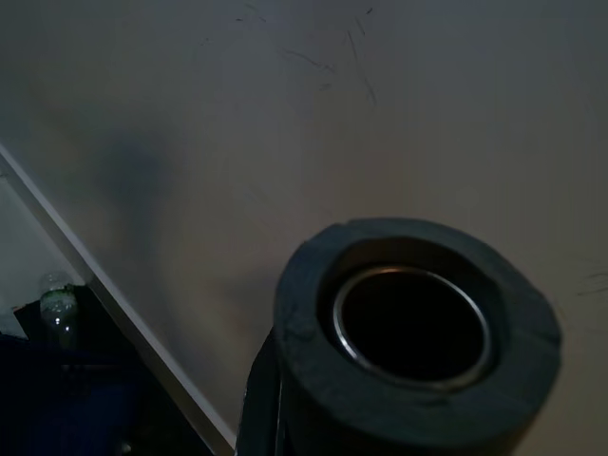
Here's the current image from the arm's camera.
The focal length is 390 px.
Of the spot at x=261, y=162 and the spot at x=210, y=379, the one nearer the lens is the spot at x=261, y=162.
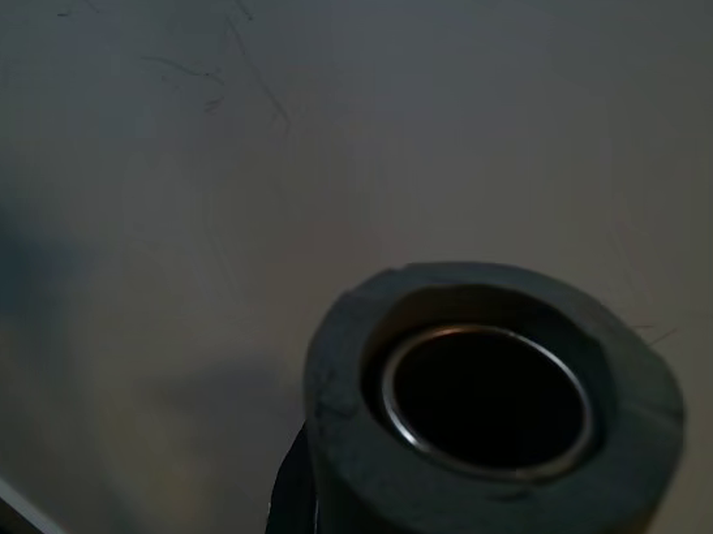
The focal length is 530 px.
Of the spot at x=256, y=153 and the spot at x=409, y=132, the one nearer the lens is the spot at x=409, y=132.
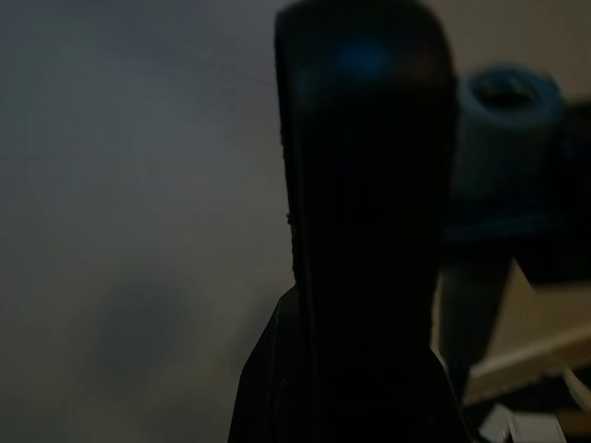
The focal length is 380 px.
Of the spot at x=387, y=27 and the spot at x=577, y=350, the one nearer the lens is the spot at x=387, y=27.
